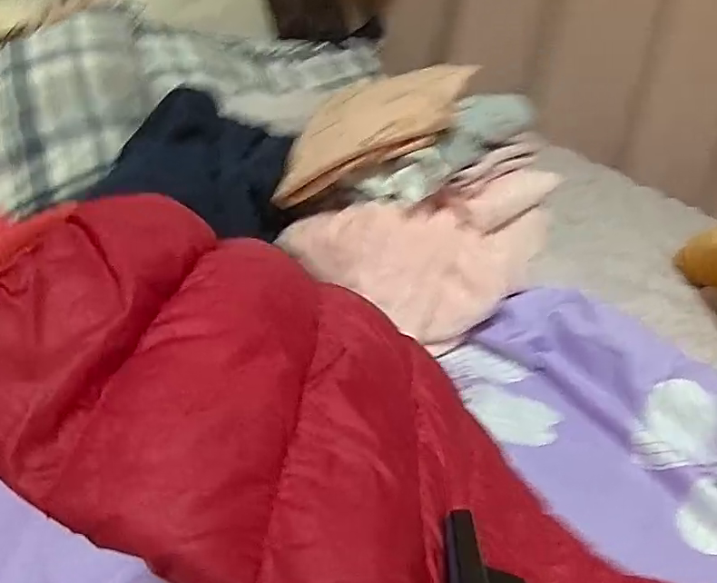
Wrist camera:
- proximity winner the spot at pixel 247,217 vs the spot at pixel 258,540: The spot at pixel 258,540
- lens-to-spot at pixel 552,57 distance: 117.1 cm
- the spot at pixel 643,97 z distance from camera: 107.3 cm
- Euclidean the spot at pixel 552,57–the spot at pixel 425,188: 91.8 cm
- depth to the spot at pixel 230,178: 53.4 cm
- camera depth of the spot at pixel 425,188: 47.8 cm
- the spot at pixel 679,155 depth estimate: 105.7 cm
